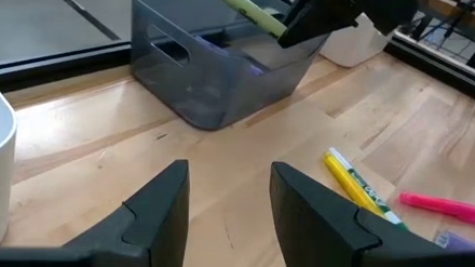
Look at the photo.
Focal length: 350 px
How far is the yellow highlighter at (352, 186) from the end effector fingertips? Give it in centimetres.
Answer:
23.2 centimetres
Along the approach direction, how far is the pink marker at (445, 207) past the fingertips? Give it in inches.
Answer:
6.8 inches
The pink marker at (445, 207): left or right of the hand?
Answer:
right
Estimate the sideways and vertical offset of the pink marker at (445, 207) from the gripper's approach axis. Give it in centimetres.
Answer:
20.8 centimetres to the right, then 12.7 centimetres down
